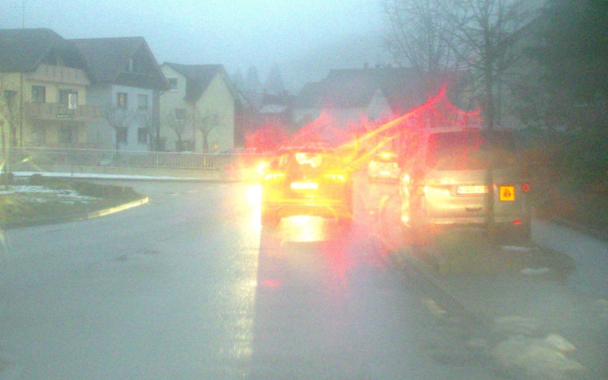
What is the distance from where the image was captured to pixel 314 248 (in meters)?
26.6

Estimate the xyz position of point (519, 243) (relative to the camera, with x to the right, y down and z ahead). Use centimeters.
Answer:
(329, 81, 2111)

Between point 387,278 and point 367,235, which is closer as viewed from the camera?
point 387,278

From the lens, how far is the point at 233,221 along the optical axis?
26554 mm

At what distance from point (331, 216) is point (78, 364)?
55.7 feet

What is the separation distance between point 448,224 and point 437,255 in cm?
242

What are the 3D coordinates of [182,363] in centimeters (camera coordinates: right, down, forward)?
(-85, 121, 969)

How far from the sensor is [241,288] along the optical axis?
15084mm

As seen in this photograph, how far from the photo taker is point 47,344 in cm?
1064

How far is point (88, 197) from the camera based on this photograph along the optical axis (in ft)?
119

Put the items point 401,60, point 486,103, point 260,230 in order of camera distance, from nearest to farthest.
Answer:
point 486,103 → point 260,230 → point 401,60

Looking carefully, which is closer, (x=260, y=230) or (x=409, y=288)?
(x=409, y=288)

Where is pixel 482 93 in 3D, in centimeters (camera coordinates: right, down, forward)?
(231, -124, 1786)

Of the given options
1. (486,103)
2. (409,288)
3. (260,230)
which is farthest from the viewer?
(260,230)

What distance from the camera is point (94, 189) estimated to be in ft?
127

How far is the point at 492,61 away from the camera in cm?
1810

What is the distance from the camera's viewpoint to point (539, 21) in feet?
55.1

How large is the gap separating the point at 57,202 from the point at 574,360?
25.8 m

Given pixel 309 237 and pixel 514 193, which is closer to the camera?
pixel 514 193

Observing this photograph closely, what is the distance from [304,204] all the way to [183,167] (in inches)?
1208

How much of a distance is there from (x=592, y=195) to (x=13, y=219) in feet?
37.7

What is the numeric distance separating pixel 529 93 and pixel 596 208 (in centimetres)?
881

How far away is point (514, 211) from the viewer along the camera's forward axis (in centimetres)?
2115
